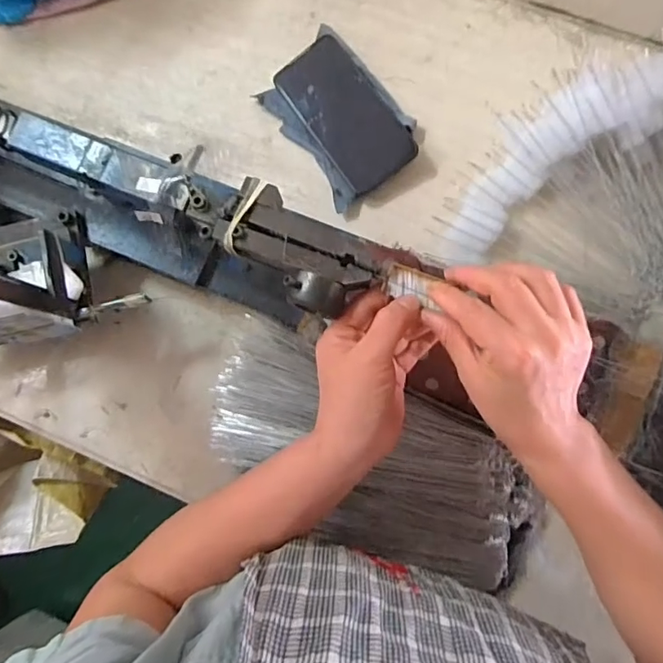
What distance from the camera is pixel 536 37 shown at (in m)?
0.546

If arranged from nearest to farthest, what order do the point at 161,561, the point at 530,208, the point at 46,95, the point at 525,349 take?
the point at 525,349 < the point at 161,561 < the point at 530,208 < the point at 46,95

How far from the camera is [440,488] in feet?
1.504

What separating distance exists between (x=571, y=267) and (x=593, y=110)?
147 mm

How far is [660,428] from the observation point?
44.2 centimetres

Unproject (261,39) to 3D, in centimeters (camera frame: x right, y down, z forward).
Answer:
(-7.7, -32.2, 56.9)

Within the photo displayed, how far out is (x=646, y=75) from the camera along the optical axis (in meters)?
0.479

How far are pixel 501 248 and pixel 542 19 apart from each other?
10.21 inches

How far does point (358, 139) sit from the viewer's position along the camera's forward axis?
0.526 meters

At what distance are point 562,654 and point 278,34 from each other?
615mm

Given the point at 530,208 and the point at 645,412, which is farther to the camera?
the point at 530,208

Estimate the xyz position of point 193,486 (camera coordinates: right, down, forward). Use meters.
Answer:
(-0.134, 0.150, 0.501)

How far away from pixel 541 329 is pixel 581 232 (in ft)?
0.867

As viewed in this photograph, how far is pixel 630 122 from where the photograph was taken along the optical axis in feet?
1.536

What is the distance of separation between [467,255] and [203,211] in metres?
0.268

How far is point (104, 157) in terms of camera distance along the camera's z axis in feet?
1.253

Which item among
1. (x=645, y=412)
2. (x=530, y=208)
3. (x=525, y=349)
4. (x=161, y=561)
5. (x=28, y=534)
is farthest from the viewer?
(x=28, y=534)

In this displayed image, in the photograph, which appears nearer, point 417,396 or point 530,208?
point 417,396

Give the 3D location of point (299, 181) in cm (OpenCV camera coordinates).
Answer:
(-3.4, -15.8, 54.3)

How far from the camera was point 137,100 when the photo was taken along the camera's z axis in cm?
56.9

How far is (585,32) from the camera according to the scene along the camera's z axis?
542mm

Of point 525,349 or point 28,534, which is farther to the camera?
point 28,534

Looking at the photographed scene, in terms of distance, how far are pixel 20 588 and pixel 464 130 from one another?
1.473 metres
